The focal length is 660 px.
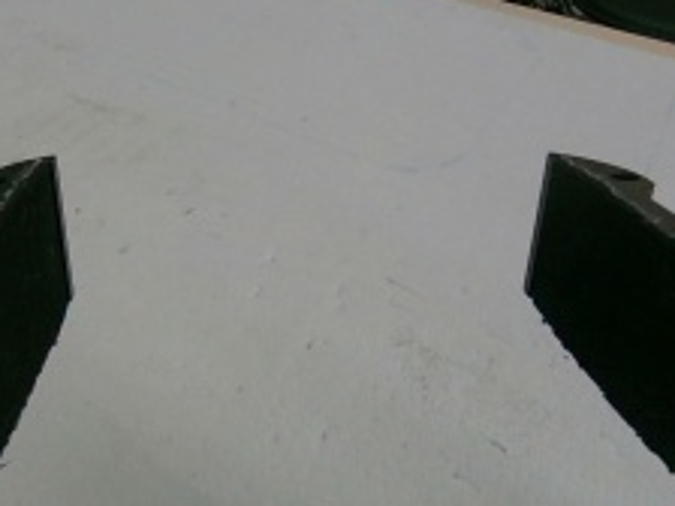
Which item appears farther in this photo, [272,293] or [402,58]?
[402,58]

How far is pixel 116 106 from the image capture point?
0.310 metres

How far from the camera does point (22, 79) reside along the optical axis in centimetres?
32.2

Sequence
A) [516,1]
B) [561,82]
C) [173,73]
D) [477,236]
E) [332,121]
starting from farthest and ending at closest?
[516,1]
[561,82]
[173,73]
[332,121]
[477,236]

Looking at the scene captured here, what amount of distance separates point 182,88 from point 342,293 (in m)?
0.158

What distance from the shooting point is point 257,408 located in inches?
7.66

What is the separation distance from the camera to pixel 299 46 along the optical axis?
0.374 m

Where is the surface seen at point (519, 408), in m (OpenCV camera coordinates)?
(0.054, 0.046, 0.207)

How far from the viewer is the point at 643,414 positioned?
0.302 feet

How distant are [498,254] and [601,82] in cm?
16.8

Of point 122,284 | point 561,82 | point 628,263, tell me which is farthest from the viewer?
point 561,82

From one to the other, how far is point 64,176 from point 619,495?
227 mm

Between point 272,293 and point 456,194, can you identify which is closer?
point 272,293

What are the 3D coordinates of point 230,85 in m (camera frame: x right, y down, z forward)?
(-0.056, -0.087, 0.335)

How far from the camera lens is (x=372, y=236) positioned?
0.258 metres

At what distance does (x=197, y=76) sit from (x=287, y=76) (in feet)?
0.158

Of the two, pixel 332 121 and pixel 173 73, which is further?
pixel 173 73

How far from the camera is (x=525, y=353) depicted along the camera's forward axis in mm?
223

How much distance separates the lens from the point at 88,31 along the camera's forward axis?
0.369m

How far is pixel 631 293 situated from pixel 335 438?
11.5cm

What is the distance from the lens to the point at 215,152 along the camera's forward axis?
28.9 centimetres

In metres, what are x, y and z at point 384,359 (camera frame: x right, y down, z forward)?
(0.014, 0.034, 0.214)

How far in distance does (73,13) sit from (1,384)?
0.368 m
